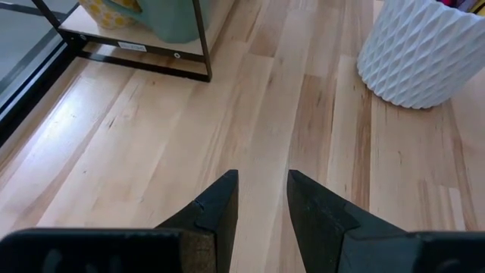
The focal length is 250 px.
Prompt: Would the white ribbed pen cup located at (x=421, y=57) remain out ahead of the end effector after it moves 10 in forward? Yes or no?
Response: No

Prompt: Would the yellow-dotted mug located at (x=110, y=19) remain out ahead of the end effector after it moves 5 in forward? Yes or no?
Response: Yes

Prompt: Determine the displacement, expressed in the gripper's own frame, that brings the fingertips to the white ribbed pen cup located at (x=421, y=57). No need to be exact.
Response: Right: 16 cm; up: 5 cm; forward: 15 cm

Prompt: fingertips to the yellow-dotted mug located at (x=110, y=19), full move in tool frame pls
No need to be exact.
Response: Left: 17 cm; up: 9 cm; forward: 23 cm

